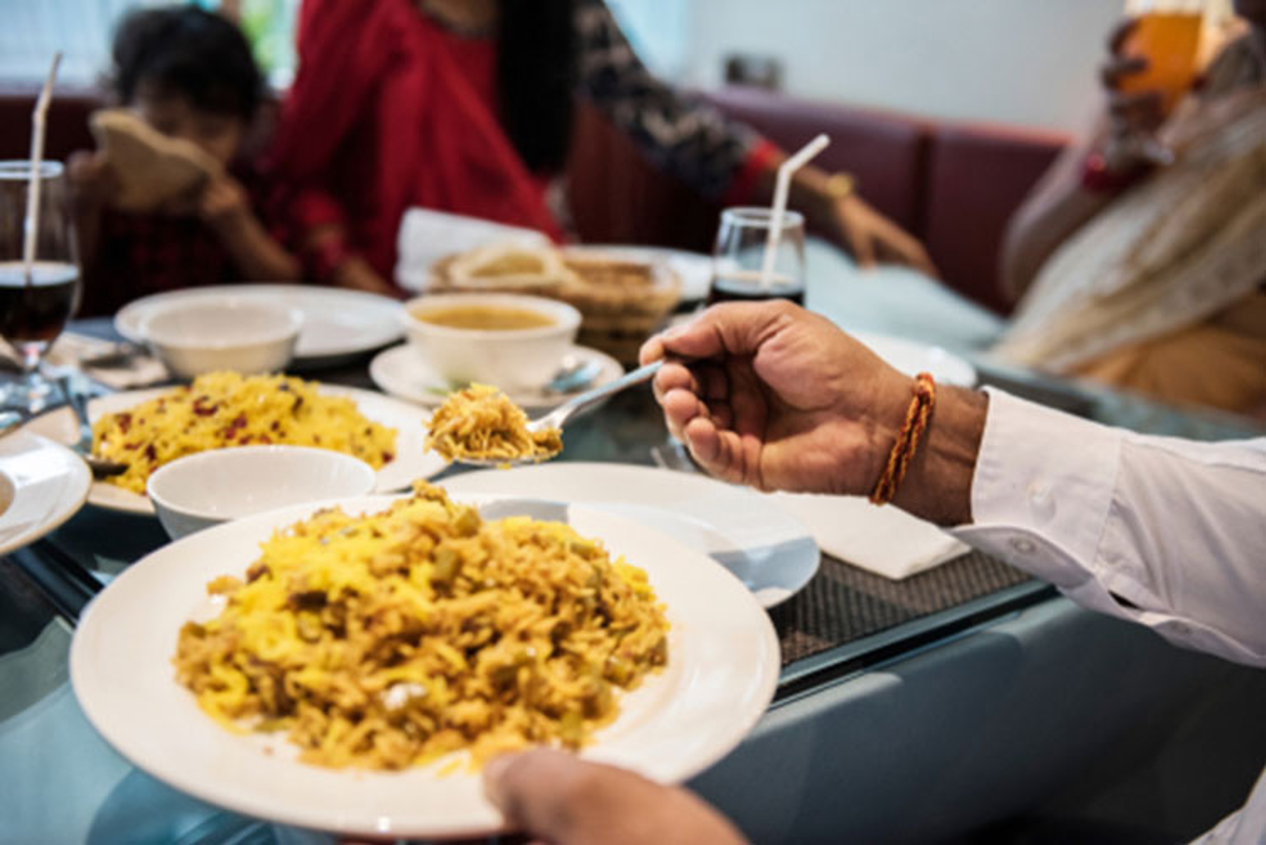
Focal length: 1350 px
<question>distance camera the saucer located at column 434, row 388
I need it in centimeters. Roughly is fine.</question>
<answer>88 cm</answer>
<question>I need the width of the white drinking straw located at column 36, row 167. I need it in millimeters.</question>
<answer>5 mm</answer>
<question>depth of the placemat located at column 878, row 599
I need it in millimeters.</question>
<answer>669 mm</answer>
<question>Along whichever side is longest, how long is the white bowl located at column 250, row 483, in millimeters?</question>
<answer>112 mm</answer>
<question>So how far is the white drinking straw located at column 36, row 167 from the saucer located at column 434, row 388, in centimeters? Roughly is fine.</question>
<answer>27 cm</answer>
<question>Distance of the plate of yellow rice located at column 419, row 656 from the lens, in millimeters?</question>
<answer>529 mm</answer>
